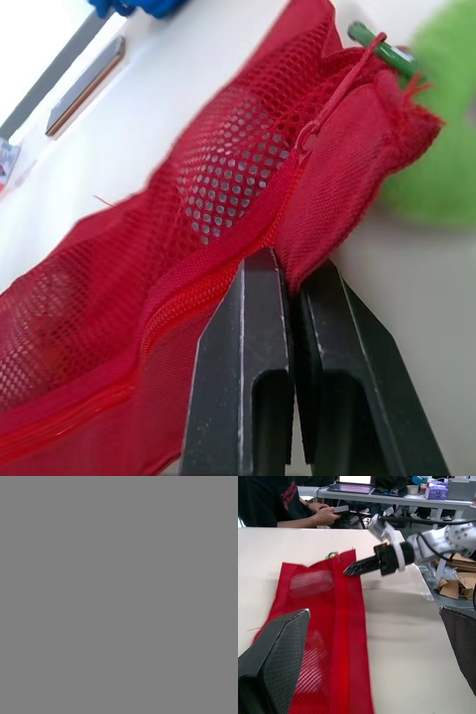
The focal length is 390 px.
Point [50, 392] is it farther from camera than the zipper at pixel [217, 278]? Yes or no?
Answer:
yes
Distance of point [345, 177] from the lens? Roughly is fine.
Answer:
roughly 7 cm
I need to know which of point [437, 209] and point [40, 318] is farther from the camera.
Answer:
point [40, 318]
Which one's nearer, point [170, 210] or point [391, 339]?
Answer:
point [391, 339]
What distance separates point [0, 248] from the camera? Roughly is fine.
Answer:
roughly 44 cm
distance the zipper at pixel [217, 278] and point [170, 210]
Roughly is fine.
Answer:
roughly 5 cm
